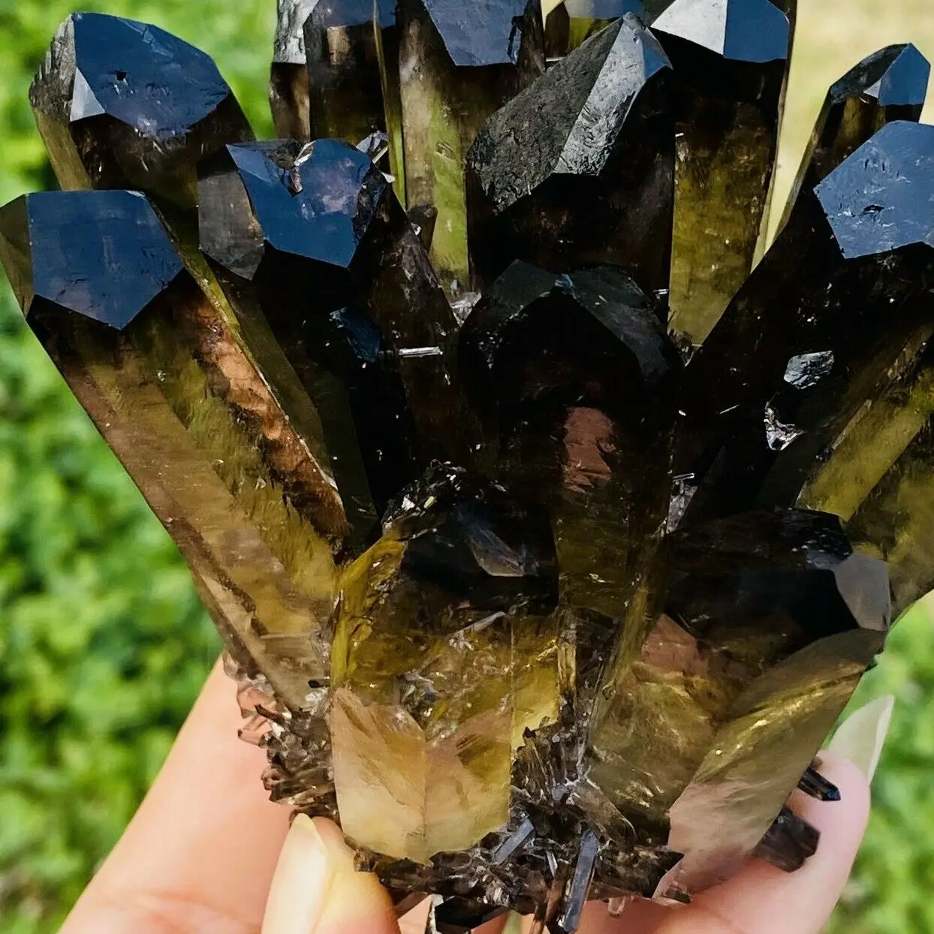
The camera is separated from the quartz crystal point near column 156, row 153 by 18.9 centimetres.
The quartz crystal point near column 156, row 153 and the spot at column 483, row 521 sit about 5.7 centimetres from each other.
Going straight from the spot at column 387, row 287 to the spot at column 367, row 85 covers 3.5 centimetres.
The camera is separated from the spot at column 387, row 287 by 18.2 centimetres.
